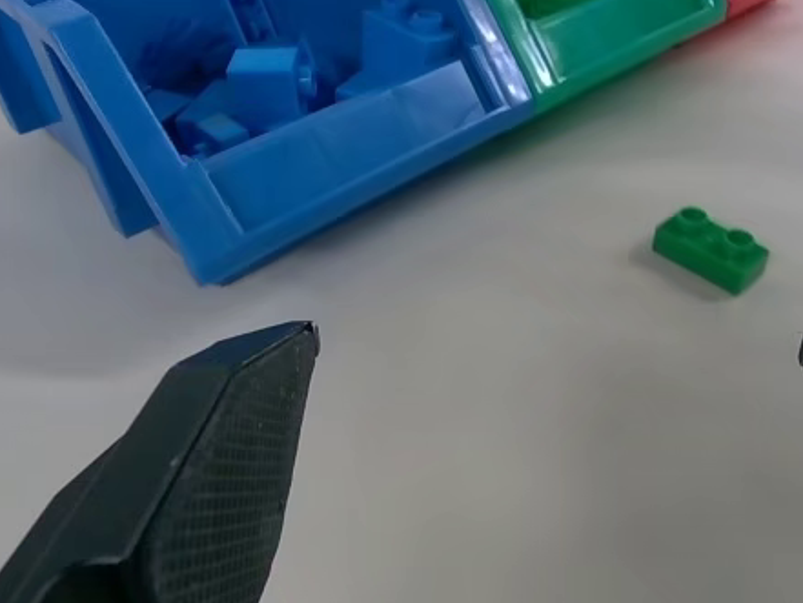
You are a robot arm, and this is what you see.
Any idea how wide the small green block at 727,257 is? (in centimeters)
1.7 cm
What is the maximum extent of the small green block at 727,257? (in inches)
1.3 in
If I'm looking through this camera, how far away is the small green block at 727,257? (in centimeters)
21.0 cm
